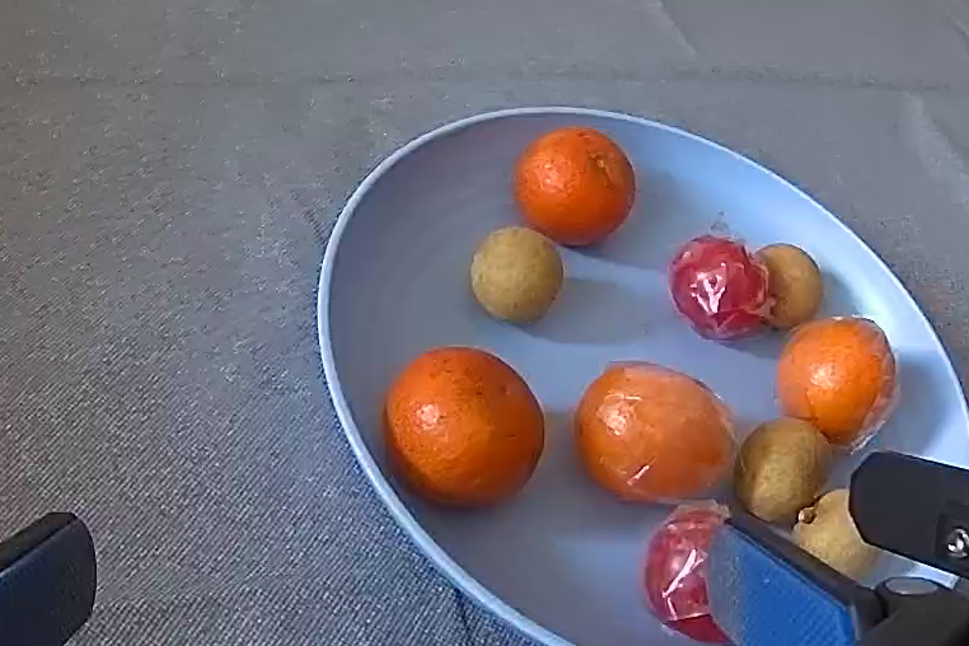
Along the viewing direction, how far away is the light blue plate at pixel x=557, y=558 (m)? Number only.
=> 0.223
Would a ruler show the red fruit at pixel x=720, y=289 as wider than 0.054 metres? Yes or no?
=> No
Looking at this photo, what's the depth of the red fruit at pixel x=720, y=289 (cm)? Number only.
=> 27.1
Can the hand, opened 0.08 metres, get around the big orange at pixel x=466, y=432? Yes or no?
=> Yes
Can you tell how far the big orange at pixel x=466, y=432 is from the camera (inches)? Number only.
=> 8.2
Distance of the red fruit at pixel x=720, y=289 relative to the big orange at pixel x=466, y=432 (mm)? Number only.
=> 106
